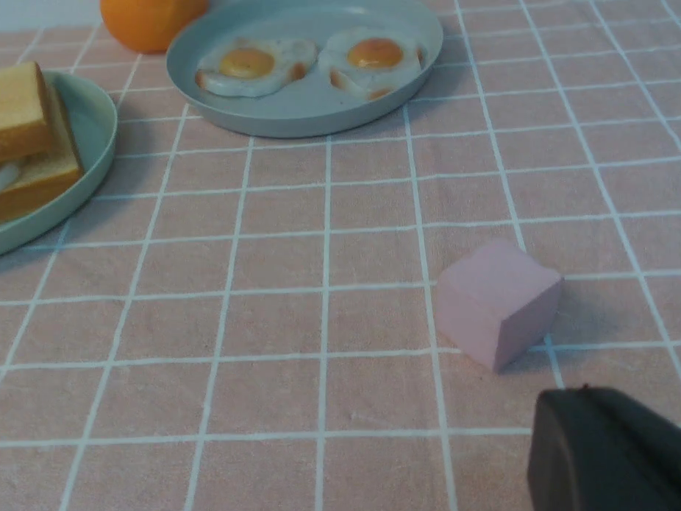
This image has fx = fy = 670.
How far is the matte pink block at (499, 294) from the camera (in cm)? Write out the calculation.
True size: about 4.9 cm
Opposite edges: (462, 351), (526, 253)
Size in pixels = sqrt((526 - 462)^2 + (351 - 253)^2) = 117 px
Distance from the camera = focal length * true size / size in pixels = 670 * 4.9 / 117 = 28.1 cm
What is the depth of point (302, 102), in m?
0.438
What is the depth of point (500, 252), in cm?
27.5
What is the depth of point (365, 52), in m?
0.456
